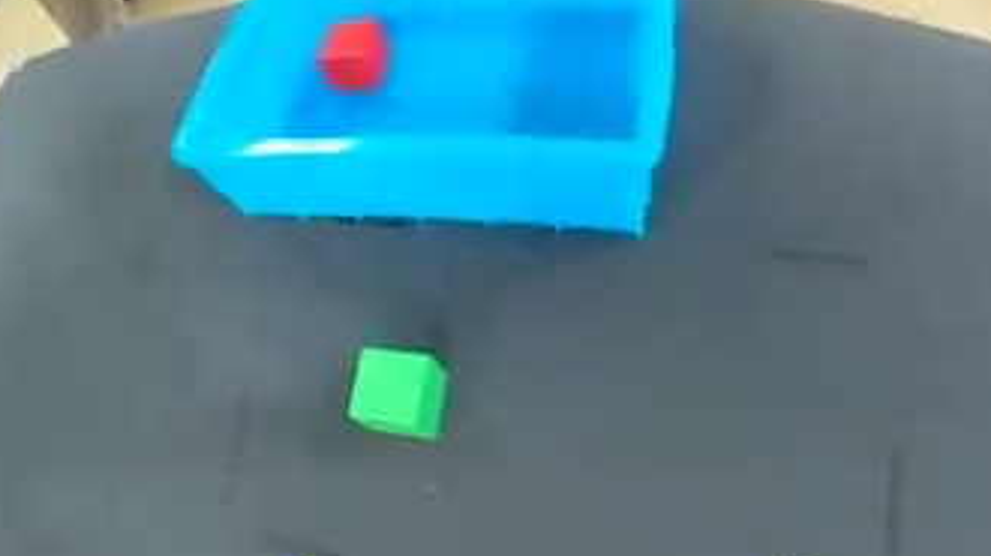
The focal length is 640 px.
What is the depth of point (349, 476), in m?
0.27
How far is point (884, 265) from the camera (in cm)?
27.3
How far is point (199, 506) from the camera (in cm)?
27.2
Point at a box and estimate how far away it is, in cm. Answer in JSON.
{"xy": [427, 184], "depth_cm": 26.3}
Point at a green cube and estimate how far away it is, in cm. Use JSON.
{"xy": [397, 395], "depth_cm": 24.8}
